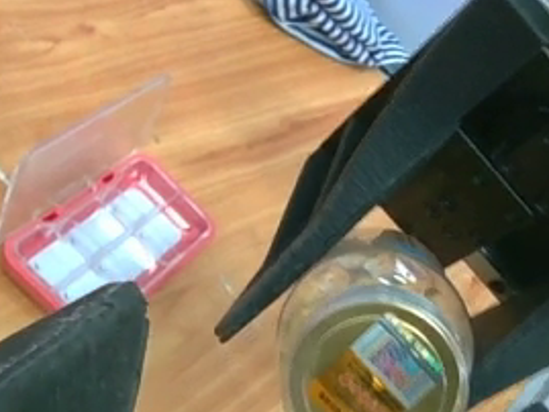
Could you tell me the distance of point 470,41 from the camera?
0.643ft

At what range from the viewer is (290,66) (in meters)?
0.63

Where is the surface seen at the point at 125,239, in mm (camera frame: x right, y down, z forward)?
(-80, 19, 448)

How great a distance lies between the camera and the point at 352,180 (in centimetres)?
21.2

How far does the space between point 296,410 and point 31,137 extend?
33.1 cm

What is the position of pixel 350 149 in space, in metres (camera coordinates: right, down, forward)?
(0.023, -0.017, 0.238)

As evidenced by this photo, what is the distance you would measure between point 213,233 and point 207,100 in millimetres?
123

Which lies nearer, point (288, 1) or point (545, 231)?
point (545, 231)

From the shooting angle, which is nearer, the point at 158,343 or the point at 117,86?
the point at 158,343

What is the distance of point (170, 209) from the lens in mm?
475

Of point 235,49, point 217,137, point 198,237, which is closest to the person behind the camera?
point 198,237

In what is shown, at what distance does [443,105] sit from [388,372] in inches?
2.98

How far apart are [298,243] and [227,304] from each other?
261mm

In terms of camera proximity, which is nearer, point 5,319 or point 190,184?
point 5,319

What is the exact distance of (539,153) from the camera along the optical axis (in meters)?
0.22

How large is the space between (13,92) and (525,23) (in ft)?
1.15

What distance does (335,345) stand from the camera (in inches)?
6.51

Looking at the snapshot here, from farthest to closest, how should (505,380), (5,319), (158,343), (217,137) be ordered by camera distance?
(217,137) → (158,343) → (5,319) → (505,380)

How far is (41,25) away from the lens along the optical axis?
509 mm

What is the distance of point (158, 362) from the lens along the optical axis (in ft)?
1.39

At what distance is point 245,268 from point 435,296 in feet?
1.05

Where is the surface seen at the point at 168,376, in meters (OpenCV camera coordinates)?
(-0.054, 0.089, 0.423)

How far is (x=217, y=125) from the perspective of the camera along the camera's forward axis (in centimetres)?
54.8
